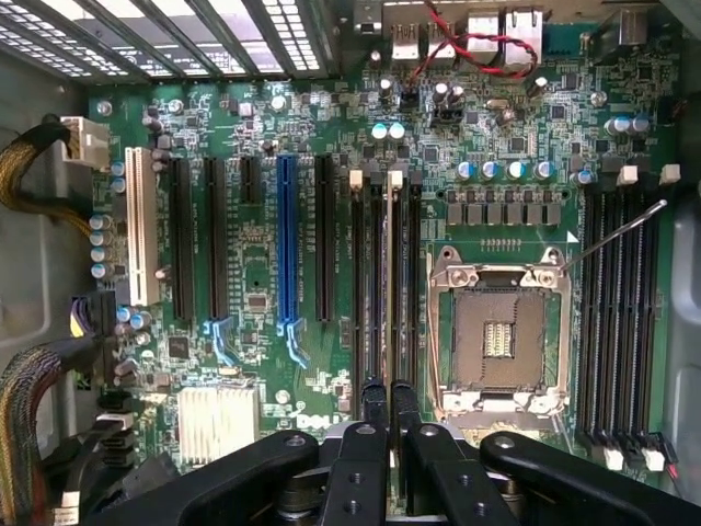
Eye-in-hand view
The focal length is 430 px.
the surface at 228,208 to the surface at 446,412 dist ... 167mm.
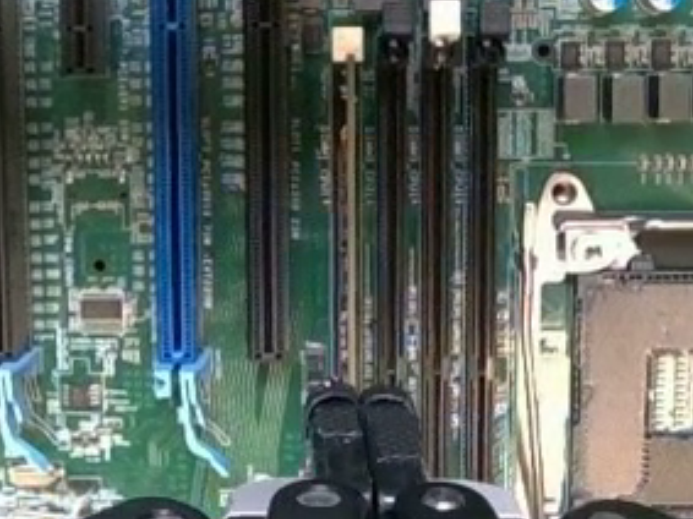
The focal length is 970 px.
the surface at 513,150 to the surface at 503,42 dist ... 25mm.
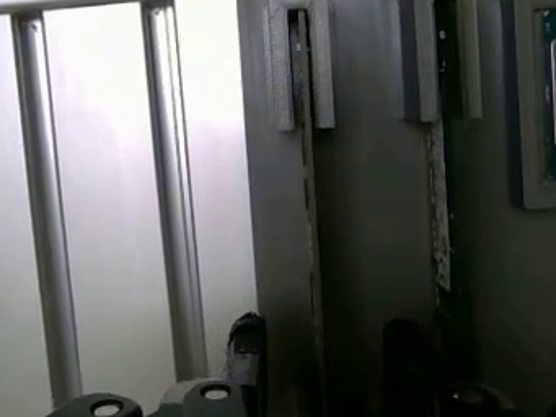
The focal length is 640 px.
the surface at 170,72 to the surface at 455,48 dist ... 83mm.
